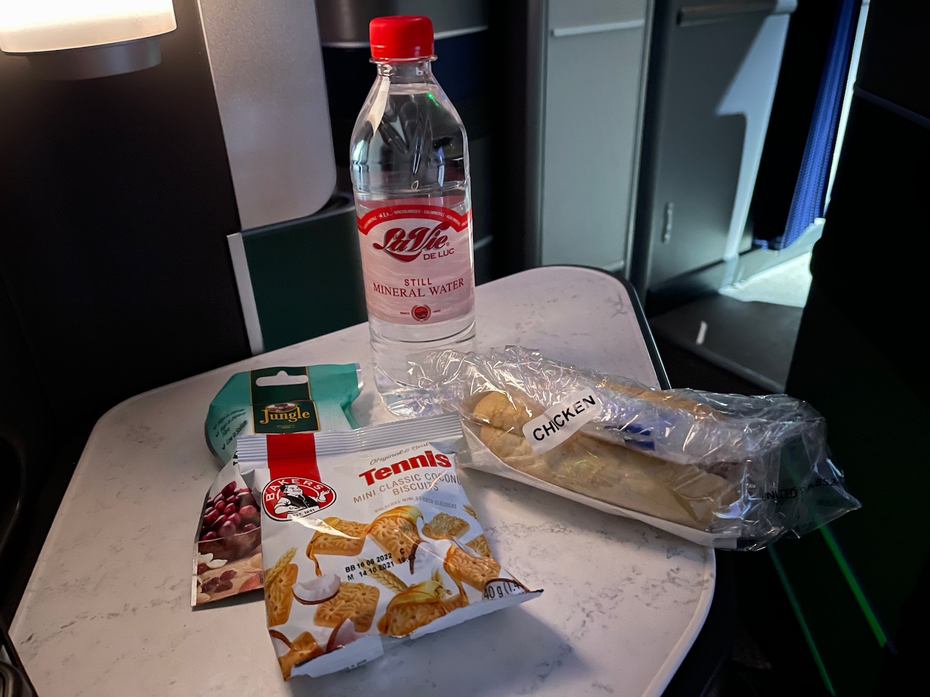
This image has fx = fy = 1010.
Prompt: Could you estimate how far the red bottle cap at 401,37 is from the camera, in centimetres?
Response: 48.3 cm

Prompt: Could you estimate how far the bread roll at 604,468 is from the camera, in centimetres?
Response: 48.4 cm

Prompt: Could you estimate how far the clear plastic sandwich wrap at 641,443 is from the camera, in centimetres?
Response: 48.5 cm

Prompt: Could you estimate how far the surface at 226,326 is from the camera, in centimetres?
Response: 62.6 cm

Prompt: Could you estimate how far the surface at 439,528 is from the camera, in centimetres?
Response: 45.2 cm

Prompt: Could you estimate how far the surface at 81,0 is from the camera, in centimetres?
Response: 48.1 cm

